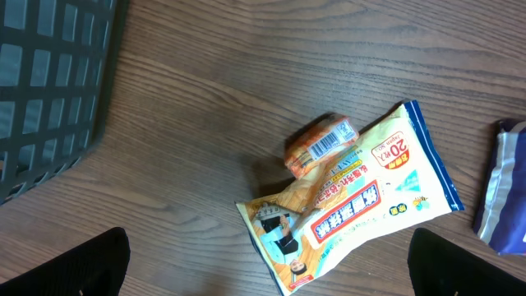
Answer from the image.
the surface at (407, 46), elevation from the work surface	0 mm
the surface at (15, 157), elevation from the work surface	134 mm
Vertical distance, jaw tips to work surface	218 mm
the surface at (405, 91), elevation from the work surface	0 mm
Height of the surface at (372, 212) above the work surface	17 mm
